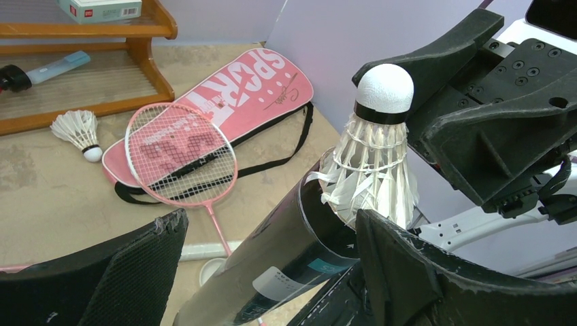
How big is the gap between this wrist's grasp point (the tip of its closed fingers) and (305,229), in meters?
0.04

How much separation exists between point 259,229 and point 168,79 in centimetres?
59.5

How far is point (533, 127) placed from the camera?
6.26 inches

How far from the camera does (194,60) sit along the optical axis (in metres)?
0.79

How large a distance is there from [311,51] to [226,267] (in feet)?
2.71

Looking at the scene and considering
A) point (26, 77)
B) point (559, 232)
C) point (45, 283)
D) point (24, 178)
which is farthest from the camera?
point (559, 232)

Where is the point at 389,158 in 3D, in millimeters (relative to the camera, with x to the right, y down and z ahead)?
(48, -4, 144)

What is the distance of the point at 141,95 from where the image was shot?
619mm

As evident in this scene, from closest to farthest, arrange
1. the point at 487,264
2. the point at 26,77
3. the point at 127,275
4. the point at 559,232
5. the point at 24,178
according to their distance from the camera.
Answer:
the point at 127,275 < the point at 24,178 < the point at 26,77 < the point at 559,232 < the point at 487,264

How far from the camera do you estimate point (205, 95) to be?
67.1 centimetres

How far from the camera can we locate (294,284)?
0.21 meters

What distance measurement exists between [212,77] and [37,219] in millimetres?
458

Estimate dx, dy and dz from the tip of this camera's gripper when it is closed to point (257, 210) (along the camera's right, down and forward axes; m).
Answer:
(-0.065, 0.067, 0.454)

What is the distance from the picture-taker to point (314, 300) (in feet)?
1.79

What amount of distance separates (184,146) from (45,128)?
224 millimetres

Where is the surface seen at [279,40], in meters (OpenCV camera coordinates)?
(-0.047, -0.439, 1.019)

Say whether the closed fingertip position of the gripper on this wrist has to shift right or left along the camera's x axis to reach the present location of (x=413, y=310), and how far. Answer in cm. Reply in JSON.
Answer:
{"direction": "right", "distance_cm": 4.5}

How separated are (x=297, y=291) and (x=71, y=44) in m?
0.67

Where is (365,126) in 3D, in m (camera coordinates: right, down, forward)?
(0.035, -0.019, 0.141)

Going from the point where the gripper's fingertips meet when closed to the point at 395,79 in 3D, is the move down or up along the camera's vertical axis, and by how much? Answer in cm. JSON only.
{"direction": "up", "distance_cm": 6.5}

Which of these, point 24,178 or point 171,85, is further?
point 171,85

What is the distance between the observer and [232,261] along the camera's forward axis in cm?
26.5

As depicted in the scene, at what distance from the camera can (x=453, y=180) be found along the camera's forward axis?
15.7cm

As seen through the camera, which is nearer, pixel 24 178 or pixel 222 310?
pixel 222 310

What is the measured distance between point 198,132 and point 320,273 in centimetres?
48.2

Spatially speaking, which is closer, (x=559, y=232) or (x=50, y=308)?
(x=50, y=308)

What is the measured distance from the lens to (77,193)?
45.6 cm
